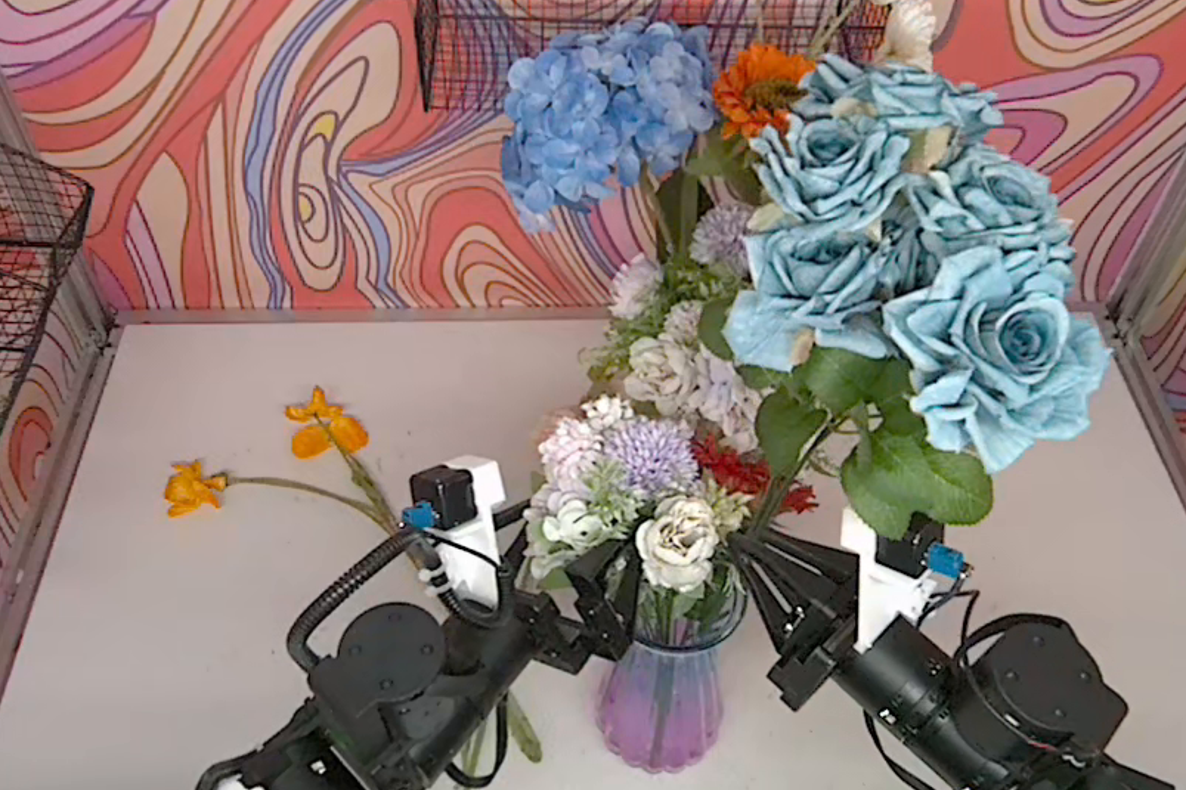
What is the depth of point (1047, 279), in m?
0.451
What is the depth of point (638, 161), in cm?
73.2
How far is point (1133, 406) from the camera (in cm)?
117.0
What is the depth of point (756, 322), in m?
0.527
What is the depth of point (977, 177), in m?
0.490
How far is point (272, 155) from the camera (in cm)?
112.5
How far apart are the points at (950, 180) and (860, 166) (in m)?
0.046
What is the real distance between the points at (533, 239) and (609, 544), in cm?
62.6
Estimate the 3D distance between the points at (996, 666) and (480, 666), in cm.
28.4
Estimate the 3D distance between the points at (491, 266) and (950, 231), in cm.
80.1
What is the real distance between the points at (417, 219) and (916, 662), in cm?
76.4
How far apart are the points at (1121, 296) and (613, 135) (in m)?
0.834
